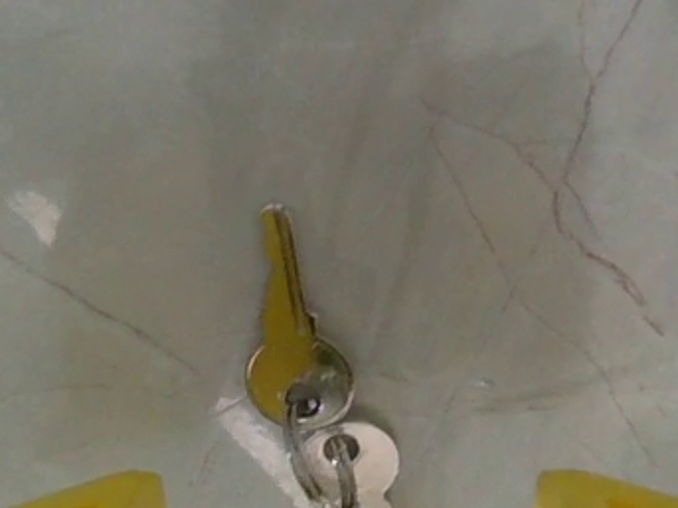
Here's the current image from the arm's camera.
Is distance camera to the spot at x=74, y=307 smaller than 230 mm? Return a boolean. True
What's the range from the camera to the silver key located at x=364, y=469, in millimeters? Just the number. 107
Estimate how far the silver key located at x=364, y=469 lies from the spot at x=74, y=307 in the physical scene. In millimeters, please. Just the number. 44
